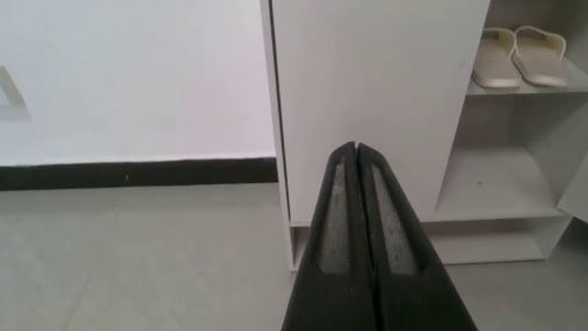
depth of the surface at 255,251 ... 0.81 metres
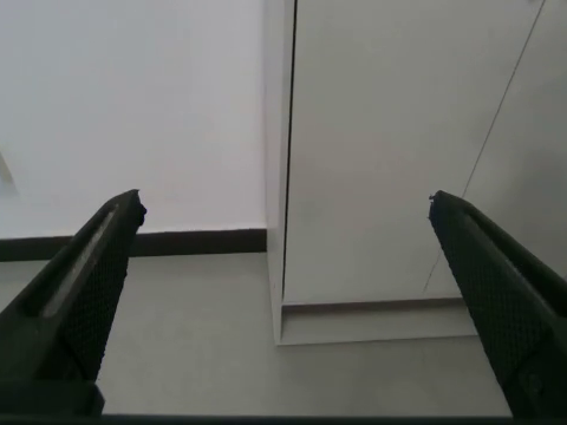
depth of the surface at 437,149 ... 0.52 metres
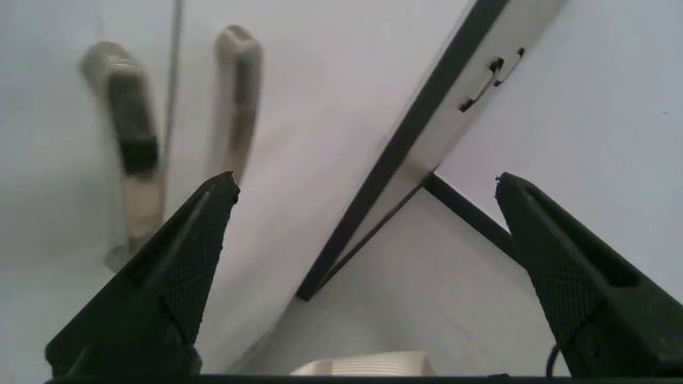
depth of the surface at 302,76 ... 0.26 metres
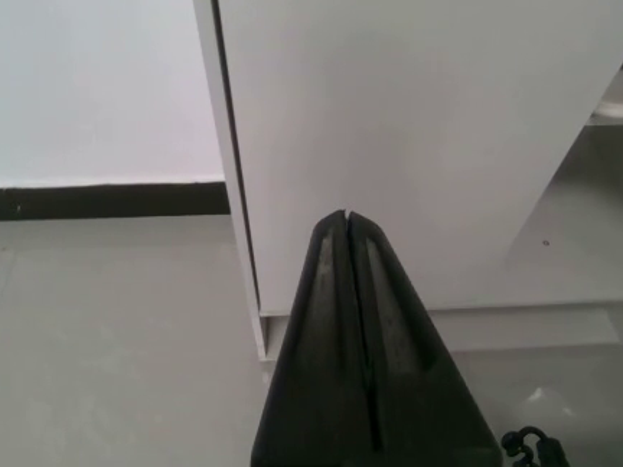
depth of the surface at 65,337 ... 0.66 metres
